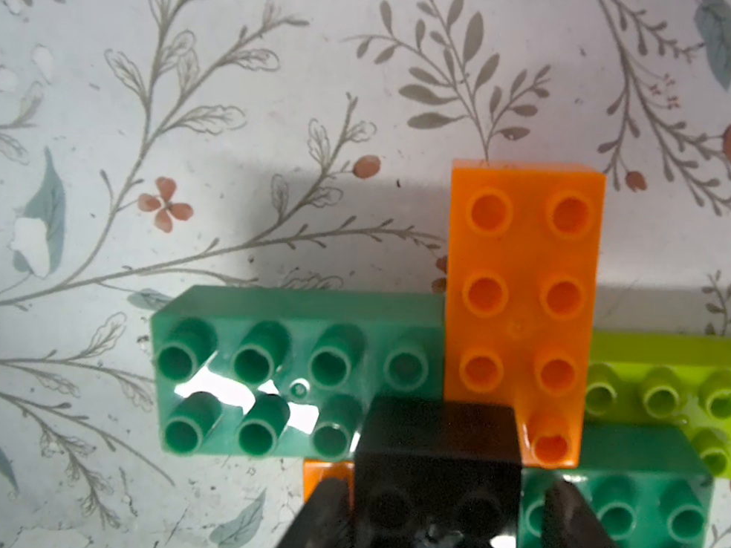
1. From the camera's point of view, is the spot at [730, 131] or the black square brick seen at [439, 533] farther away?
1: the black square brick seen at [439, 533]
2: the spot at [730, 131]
2: the spot at [730, 131]
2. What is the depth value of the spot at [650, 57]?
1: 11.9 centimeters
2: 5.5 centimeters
1: 11.9 centimeters
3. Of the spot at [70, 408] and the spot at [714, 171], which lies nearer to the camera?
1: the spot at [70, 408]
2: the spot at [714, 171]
2: the spot at [714, 171]
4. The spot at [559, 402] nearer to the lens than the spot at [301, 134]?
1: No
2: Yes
2: Yes
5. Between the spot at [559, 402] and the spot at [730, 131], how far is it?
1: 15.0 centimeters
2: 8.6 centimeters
2: 8.6 centimeters
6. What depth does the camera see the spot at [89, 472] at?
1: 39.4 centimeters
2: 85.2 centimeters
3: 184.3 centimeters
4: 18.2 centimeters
4: 18.2 centimeters
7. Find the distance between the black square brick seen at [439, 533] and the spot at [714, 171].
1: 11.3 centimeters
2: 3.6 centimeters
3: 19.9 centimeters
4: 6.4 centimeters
1: 11.3 centimeters
